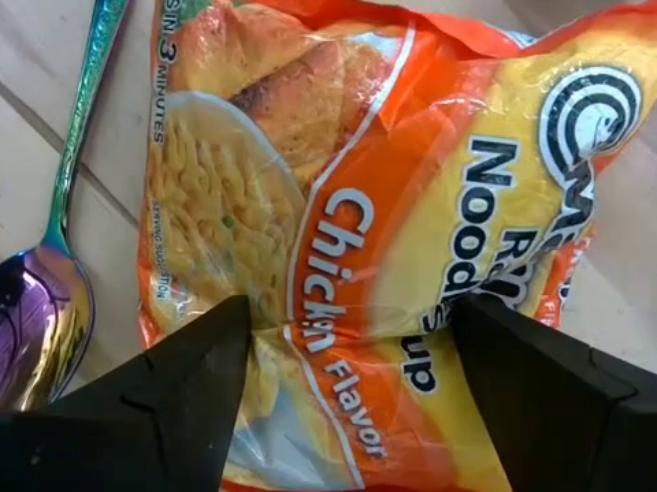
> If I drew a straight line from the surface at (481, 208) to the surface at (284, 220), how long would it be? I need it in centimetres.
~3.8 centimeters
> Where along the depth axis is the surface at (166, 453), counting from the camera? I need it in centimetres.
~6.2 centimeters
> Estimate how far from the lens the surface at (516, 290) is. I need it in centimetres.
~9.9 centimeters
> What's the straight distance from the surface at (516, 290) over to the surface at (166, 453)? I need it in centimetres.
~7.7 centimeters
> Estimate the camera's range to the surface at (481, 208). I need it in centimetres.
~8.4 centimeters
